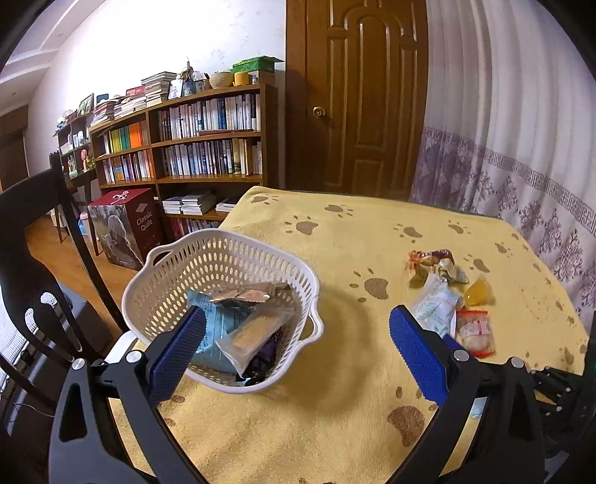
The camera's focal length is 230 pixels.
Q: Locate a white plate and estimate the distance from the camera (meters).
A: no white plate in this image
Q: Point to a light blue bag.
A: (220,328)
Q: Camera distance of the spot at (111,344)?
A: approx. 0.863m
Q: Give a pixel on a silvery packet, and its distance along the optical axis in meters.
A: (246,292), 0.210m
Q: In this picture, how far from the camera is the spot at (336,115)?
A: approx. 1.174m
